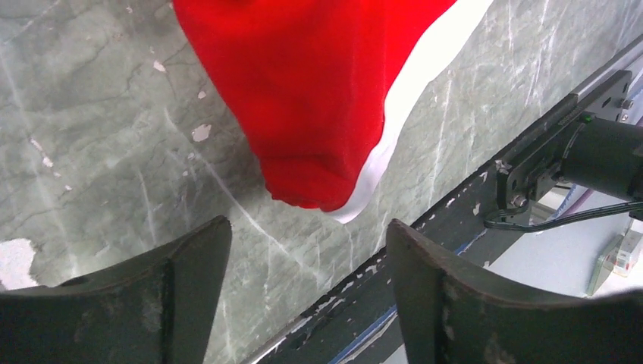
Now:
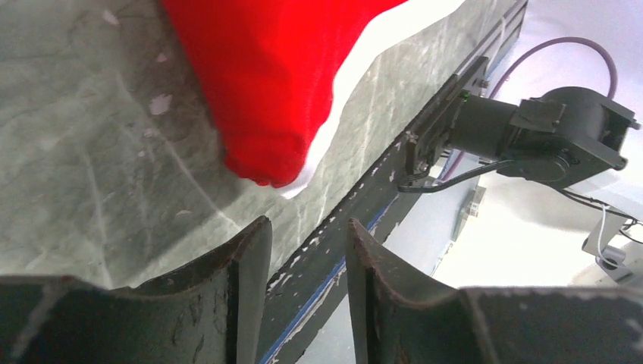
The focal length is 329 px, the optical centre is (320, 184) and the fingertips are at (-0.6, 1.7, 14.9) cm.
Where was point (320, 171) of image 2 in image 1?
[376, 198]
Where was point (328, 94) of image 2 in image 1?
[378, 117]
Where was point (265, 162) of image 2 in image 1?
[302, 185]
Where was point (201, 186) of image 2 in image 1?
[241, 204]
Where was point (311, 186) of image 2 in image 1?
[365, 213]
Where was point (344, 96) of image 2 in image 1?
[398, 120]
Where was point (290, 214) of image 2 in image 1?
[340, 238]
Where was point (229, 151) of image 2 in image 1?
[264, 173]
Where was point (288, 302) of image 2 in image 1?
[342, 327]
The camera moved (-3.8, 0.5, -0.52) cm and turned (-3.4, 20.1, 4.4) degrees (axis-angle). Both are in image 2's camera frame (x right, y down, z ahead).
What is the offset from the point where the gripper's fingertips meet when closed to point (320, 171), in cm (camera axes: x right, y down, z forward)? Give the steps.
Same point in image 1: (376, 198)
Lens distortion: small
Without the rotation = (376, 198) rotated by (3.4, -20.1, -4.4) degrees = (260, 178)
Parallax in x = 260 − 320 = -60 px
Pixels from centre = 260 − 320 = -60 px
Depth = (focal length × move right − pixels from centre × move ahead) / parallax = (329 × (-3.8) − (-60) × (-0.52)) / (-60) = (-1250.2 − 31.2) / (-60) = -1281.4 / (-60) = 21.4 cm
Right of the camera = (x − centre x) × depth / focal length = (320 − 320) × 21.4 / 329 = 0.0 cm
Down from the camera = (y − centre y) × depth / focal length = (171 − 184) × 21.4 / 329 = -0.8 cm
From the fingertips = (right, down, depth) − fingertips = (0.0, -0.8, 21.4) − (-0.6, 1.7, 14.9) = (0.6, -2.5, 6.5) cm
Would closing now pinch that exact spot? no
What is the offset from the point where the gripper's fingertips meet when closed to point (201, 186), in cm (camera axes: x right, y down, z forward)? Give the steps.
Same point in image 1: (241, 204)
Lens distortion: small
Without the rotation = (241, 204) rotated by (3.4, -20.1, -4.4) degrees = (103, 198)
Parallax in x = 103 − 201 = -98 px
Pixels from centre = 103 − 320 = -217 px
Depth = (focal length × move right − pixels from centre × move ahead) / parallax = (329 × (-3.8) − (-217) × (-0.52)) / (-98) = (-1250.2 − 112.84) / (-98) = -1363.04 / (-98) = 13.9 cm
Right of the camera = (x − centre x) × depth / focal length = (201 − 320) × 13.9 / 329 = -5.0 cm
Down from the camera = (y − centre y) × depth / focal length = (186 − 184) × 13.9 / 329 = 0.1 cm
From the fingertips = (right, down, depth) − fingertips = (-5.0, 0.1, 13.9) − (-0.6, 1.7, 14.9) = (-4.4, -1.6, -1.0) cm
Would closing now pinch that exact spot? no
